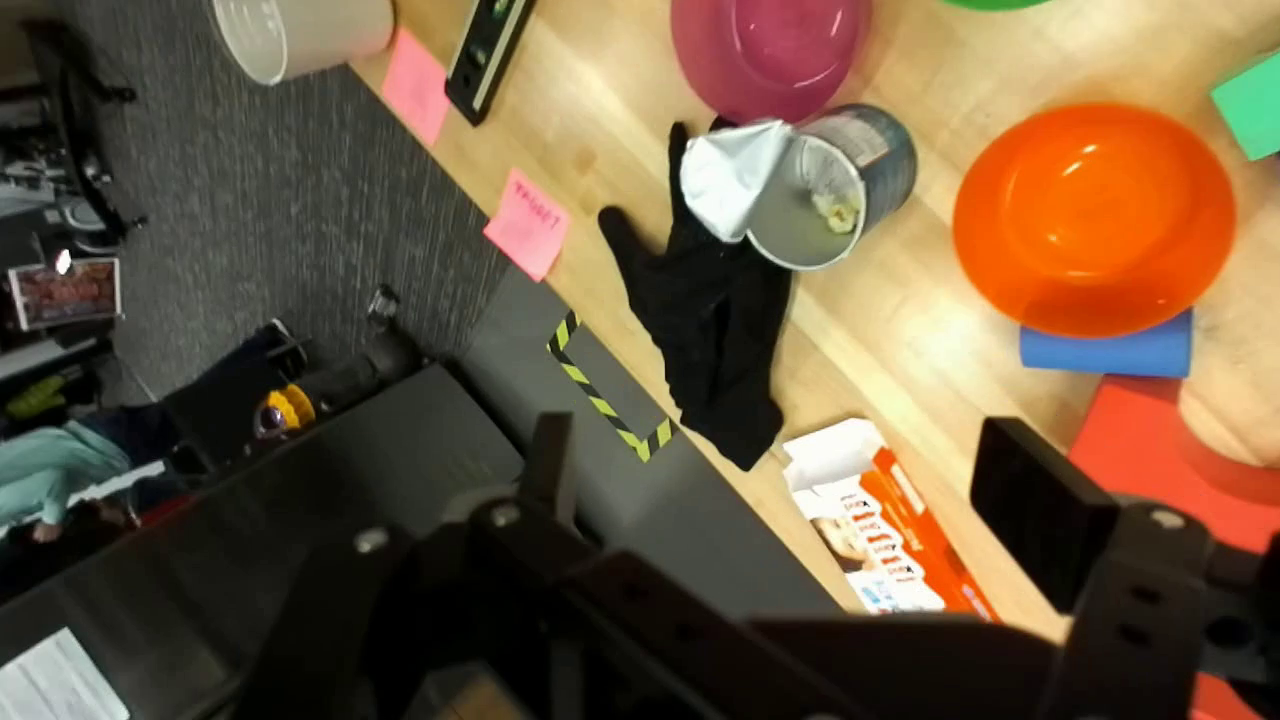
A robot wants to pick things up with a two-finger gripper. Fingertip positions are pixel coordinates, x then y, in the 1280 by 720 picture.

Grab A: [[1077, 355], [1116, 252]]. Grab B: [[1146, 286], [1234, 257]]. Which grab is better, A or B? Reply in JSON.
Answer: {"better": "A", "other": "too_narrow"}

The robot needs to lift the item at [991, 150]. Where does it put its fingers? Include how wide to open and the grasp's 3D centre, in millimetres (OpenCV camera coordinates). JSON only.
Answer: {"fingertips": [[1163, 248], [1236, 279]], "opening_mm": 34, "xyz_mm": [276, -48, 362]}

